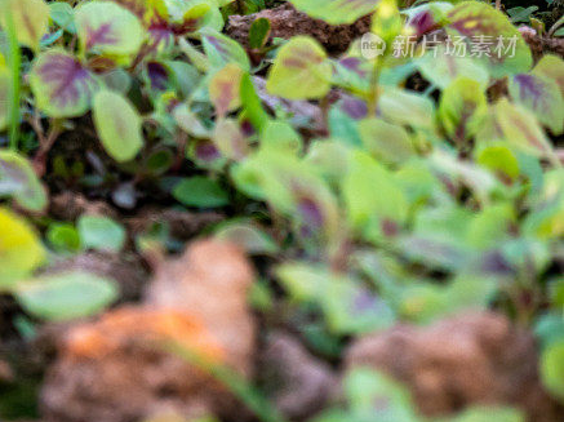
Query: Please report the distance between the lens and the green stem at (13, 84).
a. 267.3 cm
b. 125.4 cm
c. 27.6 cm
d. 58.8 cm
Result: d.
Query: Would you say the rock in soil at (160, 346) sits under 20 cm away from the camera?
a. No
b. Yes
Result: a.
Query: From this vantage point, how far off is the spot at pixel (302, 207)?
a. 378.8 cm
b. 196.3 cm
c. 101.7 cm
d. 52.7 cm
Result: d.
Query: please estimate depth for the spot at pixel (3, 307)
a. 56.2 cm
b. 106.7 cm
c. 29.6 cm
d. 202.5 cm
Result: a.
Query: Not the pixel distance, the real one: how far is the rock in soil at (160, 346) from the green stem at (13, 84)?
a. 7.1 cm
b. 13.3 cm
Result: b.
